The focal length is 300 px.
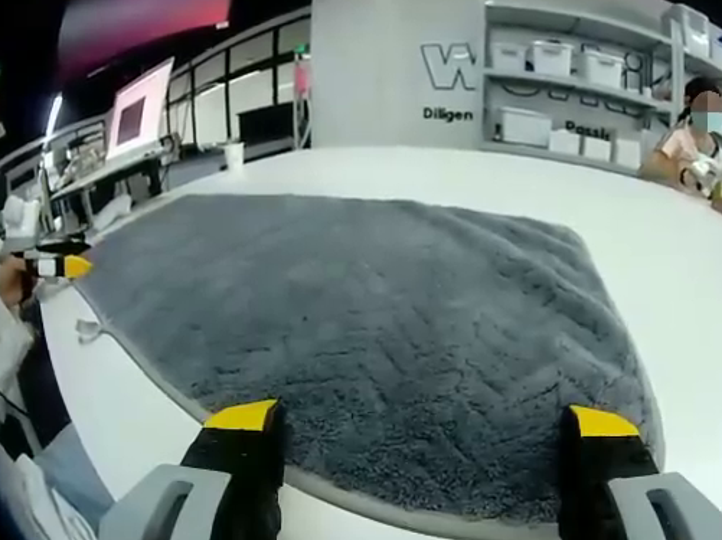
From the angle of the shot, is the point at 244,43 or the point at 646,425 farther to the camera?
the point at 244,43

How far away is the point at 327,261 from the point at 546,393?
18.7 cm

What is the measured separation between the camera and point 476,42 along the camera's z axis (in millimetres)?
1983

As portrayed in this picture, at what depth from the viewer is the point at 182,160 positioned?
2.236 meters

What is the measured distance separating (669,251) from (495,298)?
0.923ft

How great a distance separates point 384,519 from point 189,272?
253mm

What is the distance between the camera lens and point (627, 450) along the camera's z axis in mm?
54

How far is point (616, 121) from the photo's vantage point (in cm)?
170.8

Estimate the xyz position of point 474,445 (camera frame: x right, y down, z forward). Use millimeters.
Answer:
(41, 68, 96)

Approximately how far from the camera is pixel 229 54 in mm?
3546

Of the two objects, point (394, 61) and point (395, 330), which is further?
point (394, 61)

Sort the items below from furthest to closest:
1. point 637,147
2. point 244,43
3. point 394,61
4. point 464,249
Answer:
1. point 244,43
2. point 394,61
3. point 637,147
4. point 464,249

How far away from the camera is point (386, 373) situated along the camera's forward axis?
0.137 meters

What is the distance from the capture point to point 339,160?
2.716 ft

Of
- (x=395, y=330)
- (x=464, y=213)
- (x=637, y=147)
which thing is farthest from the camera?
(x=637, y=147)

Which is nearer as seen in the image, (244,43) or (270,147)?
(270,147)

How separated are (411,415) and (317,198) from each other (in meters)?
0.368

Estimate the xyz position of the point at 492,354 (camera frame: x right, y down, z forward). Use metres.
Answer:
(0.065, 0.043, 0.138)

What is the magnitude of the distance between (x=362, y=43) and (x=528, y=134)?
1.824m

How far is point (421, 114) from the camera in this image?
8.275 ft

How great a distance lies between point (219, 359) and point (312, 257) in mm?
126

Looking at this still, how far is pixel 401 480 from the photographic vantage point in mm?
89

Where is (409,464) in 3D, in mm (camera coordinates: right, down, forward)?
(15, 71, 94)
